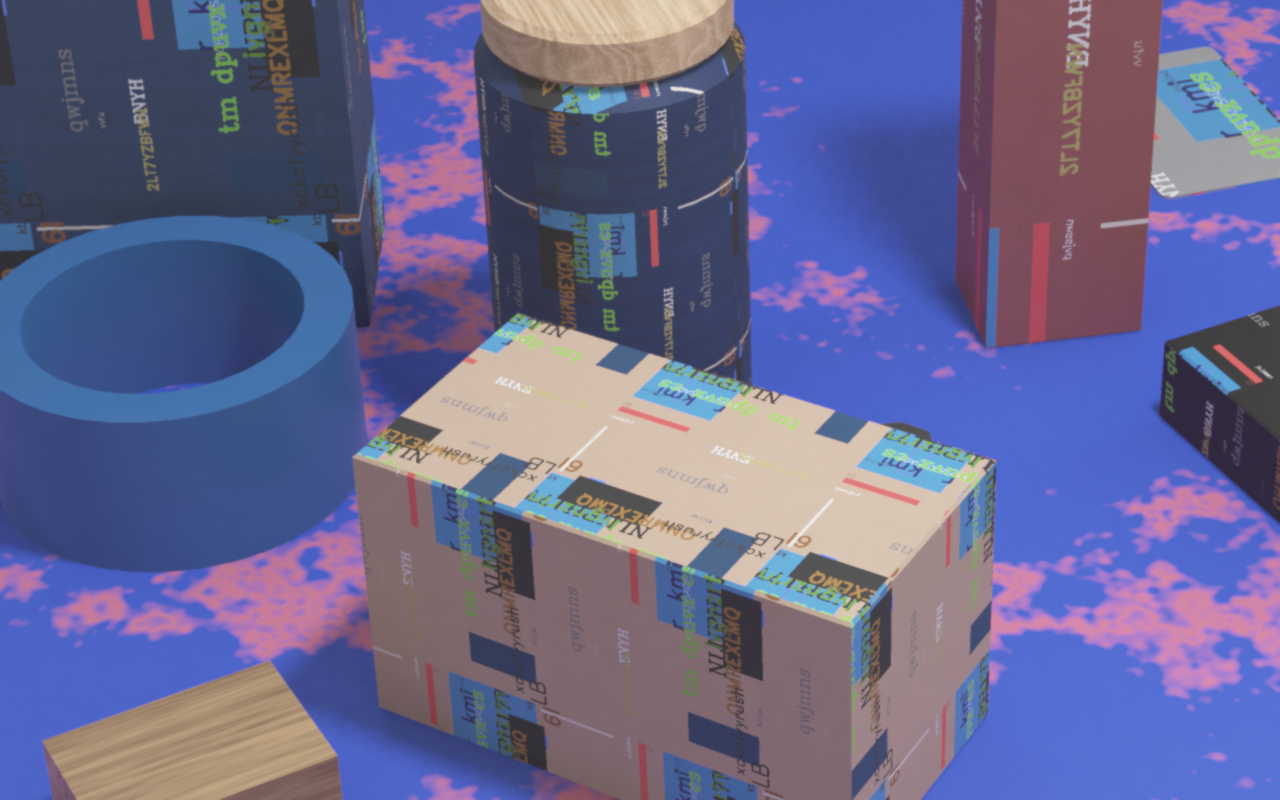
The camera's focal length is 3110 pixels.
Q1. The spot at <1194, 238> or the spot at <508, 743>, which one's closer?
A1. The spot at <508, 743>

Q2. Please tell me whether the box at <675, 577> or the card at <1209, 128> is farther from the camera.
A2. The card

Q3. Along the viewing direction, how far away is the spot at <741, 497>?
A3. 0.706 m

